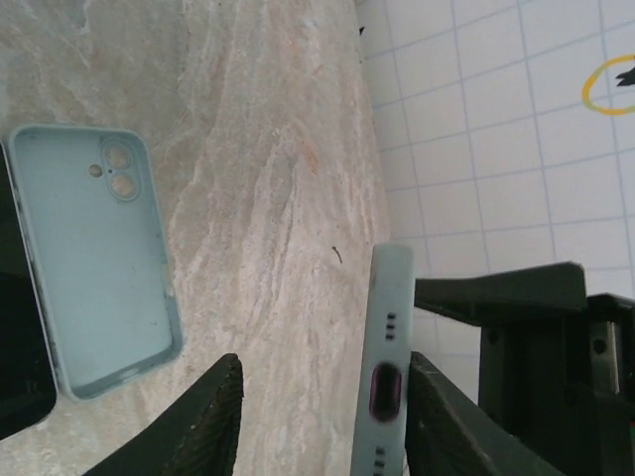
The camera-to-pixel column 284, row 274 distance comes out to 14.3 inches.
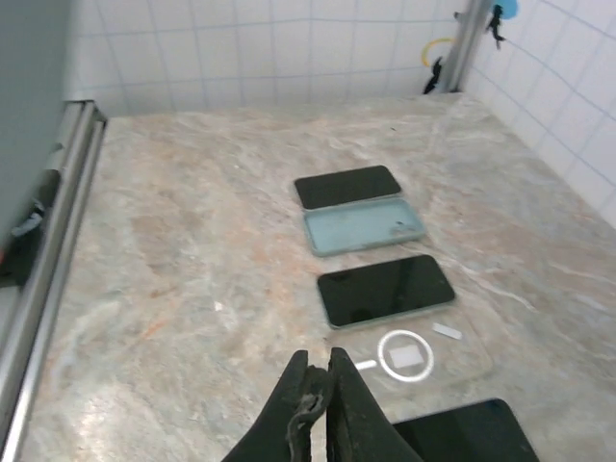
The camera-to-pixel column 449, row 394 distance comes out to 13.7 inches.
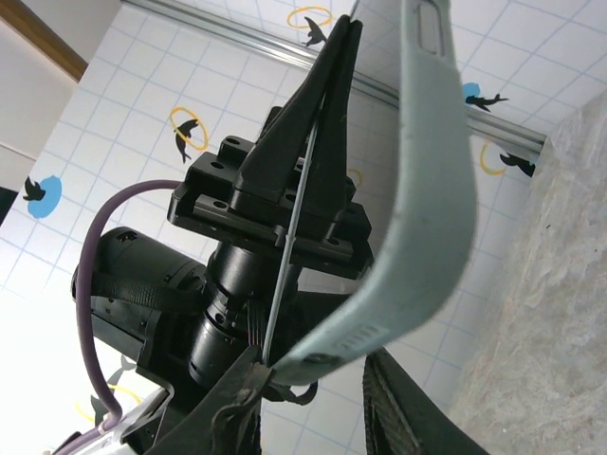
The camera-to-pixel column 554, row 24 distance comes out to 19.4 inches.
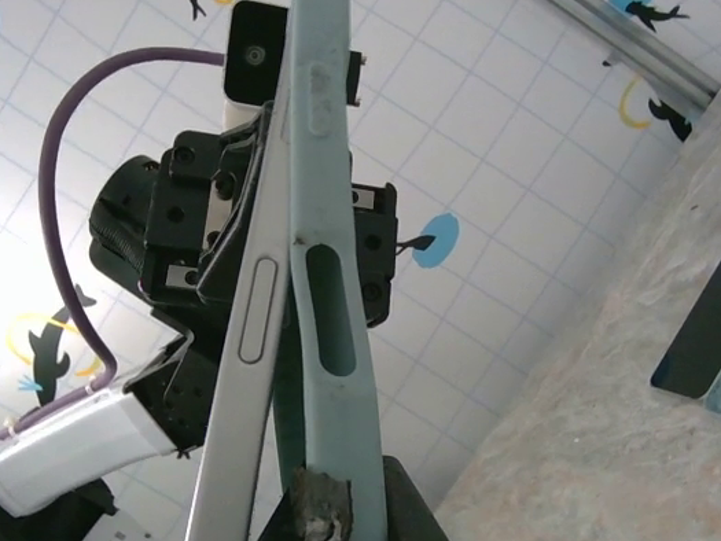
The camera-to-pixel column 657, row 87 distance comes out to 30.5 inches.
